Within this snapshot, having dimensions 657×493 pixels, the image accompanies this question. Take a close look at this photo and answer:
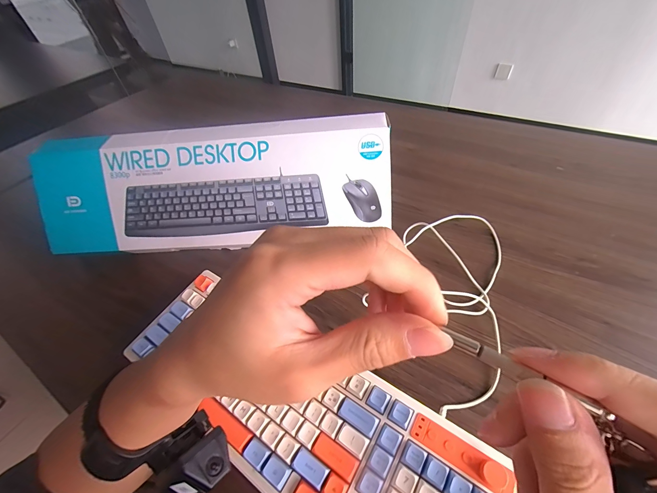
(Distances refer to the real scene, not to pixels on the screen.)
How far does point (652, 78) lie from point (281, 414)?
8.104 ft

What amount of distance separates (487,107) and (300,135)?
2.118 metres

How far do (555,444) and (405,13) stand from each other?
2.511m

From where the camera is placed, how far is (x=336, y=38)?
7.292ft

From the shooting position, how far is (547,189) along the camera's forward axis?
1.661ft

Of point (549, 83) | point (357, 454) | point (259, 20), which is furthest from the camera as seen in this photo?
point (549, 83)

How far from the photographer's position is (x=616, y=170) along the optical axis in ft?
1.731

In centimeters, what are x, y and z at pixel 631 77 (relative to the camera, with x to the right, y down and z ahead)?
(170.7, -95.1, 158.7)

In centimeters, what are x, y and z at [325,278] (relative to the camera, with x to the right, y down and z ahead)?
(-0.1, 1.1, 10.0)

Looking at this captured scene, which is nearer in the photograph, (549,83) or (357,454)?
(357,454)

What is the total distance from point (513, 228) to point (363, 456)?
0.387m

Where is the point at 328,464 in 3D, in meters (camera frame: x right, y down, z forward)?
(0.000, 0.193, 0.251)

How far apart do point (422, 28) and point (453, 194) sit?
2027mm

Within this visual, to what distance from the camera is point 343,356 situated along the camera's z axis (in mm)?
107

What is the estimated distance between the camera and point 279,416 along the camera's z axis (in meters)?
0.278

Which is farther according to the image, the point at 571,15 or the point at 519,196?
the point at 571,15

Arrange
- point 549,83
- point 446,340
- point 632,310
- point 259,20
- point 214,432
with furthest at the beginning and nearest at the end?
1. point 549,83
2. point 259,20
3. point 632,310
4. point 214,432
5. point 446,340

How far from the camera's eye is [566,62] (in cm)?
169.1

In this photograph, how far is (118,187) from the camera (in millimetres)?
408

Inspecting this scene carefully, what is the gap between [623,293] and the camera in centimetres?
36.1

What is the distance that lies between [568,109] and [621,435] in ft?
8.000

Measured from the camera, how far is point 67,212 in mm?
430

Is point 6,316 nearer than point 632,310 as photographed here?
No
